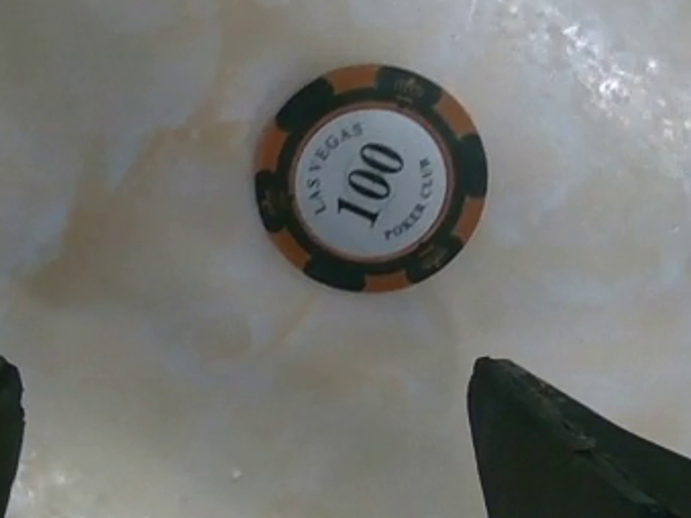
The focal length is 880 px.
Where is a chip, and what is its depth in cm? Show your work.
Location: (371, 164)
Endpoints: (255, 178), (486, 178)
Span in pixels = 486 - 255 = 231 px
Actual span ≈ 4.0 cm
Distance from the camera = focal length * actual span / span in pixels = 880 * 4.0 / 231 = 15.2 cm
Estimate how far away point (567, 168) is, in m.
0.153
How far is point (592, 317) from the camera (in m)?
0.161
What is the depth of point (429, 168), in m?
0.153
